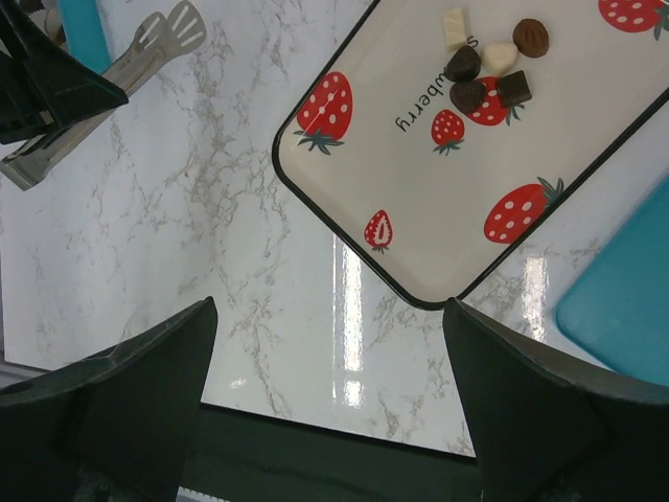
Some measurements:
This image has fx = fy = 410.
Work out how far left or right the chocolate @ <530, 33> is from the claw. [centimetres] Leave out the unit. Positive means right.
18.0
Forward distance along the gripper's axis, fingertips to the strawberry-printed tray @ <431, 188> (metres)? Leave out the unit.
0.233
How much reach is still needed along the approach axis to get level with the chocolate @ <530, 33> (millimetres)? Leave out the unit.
298
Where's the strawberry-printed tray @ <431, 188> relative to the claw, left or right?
right
